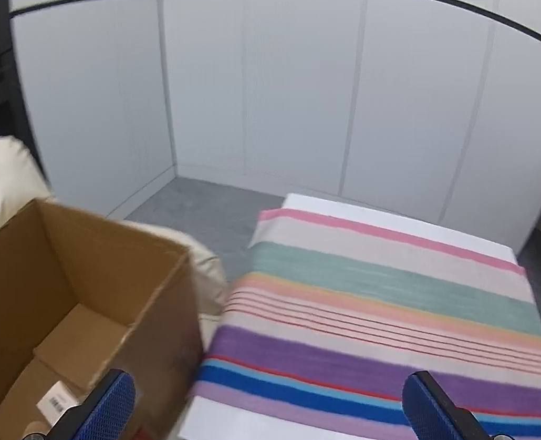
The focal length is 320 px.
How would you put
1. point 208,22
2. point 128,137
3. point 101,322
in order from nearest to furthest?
point 101,322, point 208,22, point 128,137

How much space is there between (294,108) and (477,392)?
1.206m

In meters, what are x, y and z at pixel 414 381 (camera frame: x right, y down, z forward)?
(0.049, 0.052, 0.091)

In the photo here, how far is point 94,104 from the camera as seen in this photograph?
108.6 centimetres

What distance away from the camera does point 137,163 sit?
1433 millimetres

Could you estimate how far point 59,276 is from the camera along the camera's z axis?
430 millimetres

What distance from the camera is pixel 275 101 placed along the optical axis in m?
1.312

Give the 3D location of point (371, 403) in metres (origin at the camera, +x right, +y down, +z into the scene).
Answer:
(0.125, 0.216, 0.329)

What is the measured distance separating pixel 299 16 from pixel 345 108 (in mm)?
417

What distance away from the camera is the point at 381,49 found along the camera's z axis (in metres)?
1.027

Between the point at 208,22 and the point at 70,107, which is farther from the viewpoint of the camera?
the point at 208,22

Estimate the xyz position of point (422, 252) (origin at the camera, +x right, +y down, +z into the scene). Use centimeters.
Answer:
(29.1, 5.2, 56.9)

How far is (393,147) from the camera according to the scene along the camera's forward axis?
122.0 cm

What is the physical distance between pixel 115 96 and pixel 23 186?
86.0cm

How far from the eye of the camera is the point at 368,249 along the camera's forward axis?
1.852 feet

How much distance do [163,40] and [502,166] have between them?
1.560 m

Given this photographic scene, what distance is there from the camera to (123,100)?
1226 millimetres

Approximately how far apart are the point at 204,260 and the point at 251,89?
1065 mm

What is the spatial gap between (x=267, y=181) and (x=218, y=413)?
1.305 m

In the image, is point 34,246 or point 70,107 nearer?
point 34,246

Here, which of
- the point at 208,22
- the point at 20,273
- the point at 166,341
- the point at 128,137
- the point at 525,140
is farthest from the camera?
the point at 128,137

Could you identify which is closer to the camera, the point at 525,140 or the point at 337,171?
the point at 525,140

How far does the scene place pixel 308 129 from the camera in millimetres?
1328
